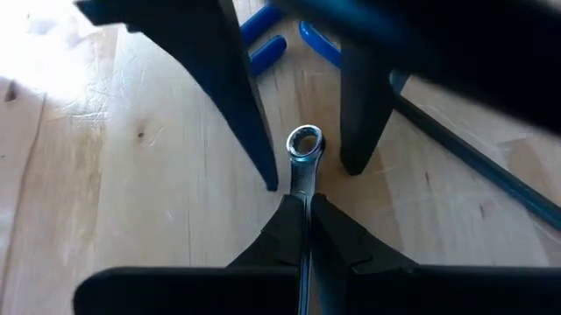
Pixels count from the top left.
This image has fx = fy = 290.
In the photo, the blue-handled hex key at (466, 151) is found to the right of the gripper.
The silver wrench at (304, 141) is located 1.1 in from the end effector's fingertips.
